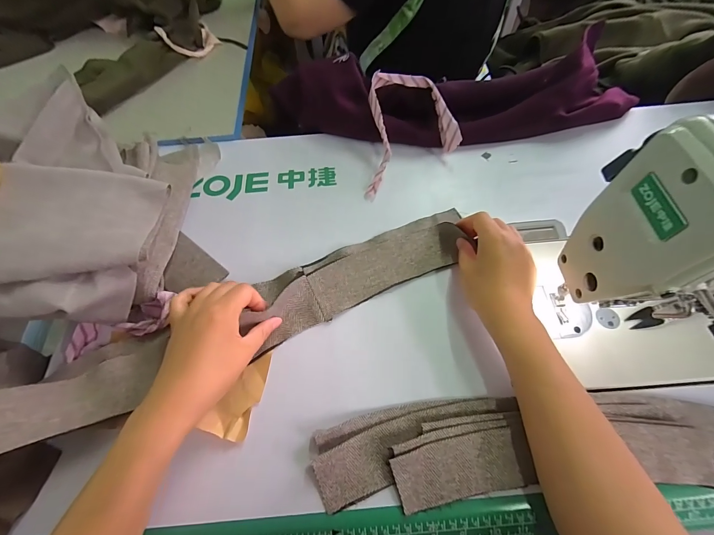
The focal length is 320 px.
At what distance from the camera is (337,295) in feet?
1.22

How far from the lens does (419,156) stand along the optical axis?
0.47m

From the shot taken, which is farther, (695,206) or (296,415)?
(296,415)

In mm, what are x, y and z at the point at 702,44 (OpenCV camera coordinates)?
(540, -349, 494)

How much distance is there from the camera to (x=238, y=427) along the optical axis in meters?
0.31

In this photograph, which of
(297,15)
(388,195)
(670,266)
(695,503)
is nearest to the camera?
(670,266)

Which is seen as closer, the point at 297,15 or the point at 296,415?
the point at 296,415

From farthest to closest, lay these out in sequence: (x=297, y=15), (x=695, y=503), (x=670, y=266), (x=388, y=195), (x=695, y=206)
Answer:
(x=297, y=15)
(x=388, y=195)
(x=695, y=503)
(x=670, y=266)
(x=695, y=206)

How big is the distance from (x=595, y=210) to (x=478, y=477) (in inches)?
9.94

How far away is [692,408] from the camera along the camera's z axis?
30.1 cm

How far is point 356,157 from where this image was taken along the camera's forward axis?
1.572ft

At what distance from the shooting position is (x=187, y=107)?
53.8cm

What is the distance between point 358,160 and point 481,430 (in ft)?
1.24

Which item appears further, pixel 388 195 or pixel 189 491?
pixel 388 195

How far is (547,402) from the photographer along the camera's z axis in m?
0.27

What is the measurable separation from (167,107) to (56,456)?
0.51 metres

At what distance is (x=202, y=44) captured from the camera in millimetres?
636

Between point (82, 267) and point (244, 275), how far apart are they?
6.12 inches

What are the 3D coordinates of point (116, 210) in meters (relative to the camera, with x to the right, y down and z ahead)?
(-0.271, -0.065, 0.357)

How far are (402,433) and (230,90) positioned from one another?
603 millimetres

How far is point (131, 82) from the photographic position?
0.55 m

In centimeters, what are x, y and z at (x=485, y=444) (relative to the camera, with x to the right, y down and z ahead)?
(11.8, 16.4, 29.2)

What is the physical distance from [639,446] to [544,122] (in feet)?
1.40
